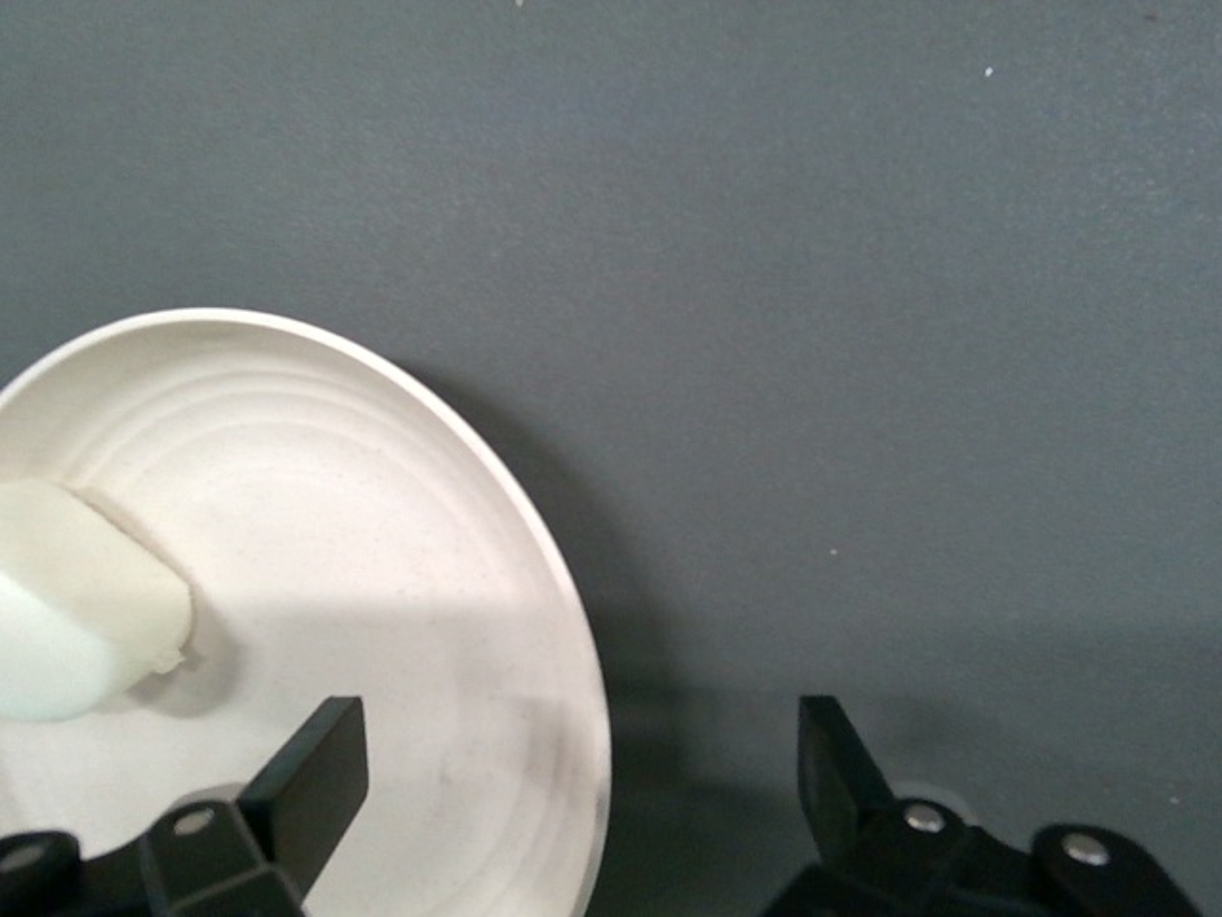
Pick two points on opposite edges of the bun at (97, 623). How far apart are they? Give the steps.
Actual size ≈ 4.8 cm
Edges: (97, 512), (97, 705)
Apparent size = 705 - 512 = 193 px
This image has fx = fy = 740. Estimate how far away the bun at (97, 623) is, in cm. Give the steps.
Distance from the camera = focal length × actual size / apparent size = 740 × 4.8 / 193 = 18.4 cm
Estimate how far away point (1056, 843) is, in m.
0.097
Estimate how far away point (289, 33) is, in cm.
19.5
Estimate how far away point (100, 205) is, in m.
0.210
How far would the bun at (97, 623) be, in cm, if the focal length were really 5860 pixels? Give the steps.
Distance from the camera = focal length × actual size / apparent size = 5860 × 4.8 / 193 = 145.7 cm
